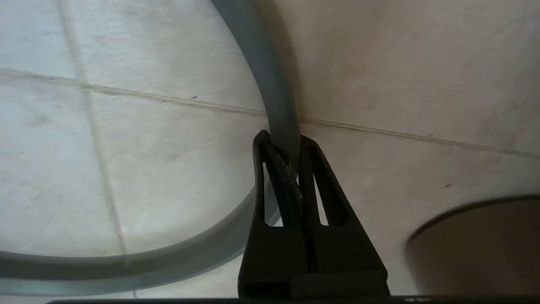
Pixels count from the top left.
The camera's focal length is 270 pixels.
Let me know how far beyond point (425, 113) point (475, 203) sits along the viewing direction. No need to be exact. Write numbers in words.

Two inches

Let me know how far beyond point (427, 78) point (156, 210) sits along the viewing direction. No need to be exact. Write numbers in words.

Two inches

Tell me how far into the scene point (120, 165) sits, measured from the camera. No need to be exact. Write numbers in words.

Five inches

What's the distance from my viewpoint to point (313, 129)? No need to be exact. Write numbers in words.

Five inches

